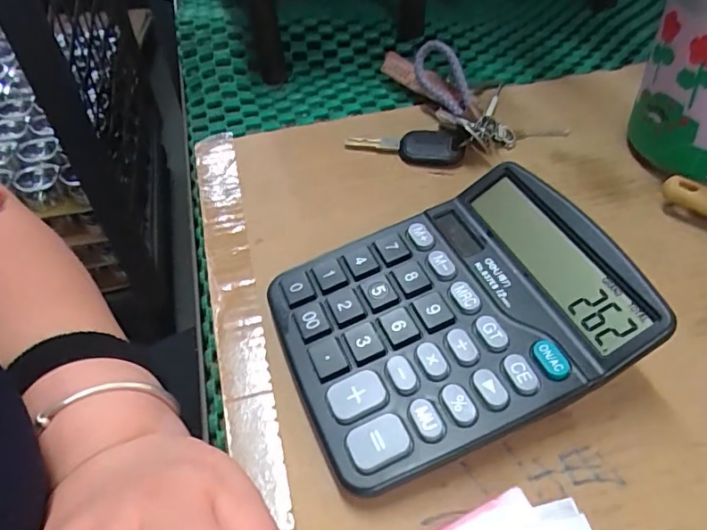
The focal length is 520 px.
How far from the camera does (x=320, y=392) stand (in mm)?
217

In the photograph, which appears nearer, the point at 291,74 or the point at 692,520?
the point at 692,520

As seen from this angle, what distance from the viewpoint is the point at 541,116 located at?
368 mm

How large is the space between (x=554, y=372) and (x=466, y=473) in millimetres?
53

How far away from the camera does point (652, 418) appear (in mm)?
219

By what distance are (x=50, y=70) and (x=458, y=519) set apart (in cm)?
84.3

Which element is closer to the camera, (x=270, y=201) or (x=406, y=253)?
(x=406, y=253)

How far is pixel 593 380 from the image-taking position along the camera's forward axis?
204 mm

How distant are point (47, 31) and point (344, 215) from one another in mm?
673

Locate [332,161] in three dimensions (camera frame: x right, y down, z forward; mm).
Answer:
(-14, -69, 345)

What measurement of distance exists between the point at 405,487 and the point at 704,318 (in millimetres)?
168

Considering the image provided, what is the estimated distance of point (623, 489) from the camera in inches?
7.88

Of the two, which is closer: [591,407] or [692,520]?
[692,520]

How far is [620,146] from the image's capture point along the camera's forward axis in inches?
13.63

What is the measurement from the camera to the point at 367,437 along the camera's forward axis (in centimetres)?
19.9

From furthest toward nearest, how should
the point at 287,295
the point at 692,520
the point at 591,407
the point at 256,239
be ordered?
the point at 256,239 → the point at 287,295 → the point at 591,407 → the point at 692,520

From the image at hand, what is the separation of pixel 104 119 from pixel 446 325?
965 millimetres

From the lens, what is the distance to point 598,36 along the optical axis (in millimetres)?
469

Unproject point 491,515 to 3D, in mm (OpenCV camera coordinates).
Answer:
(51, 92, 192)

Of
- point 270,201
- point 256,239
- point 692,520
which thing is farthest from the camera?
point 270,201

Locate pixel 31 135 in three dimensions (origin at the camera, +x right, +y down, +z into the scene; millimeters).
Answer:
(-612, -247, 992)

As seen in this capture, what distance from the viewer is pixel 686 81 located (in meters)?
0.288

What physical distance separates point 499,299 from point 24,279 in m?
0.246
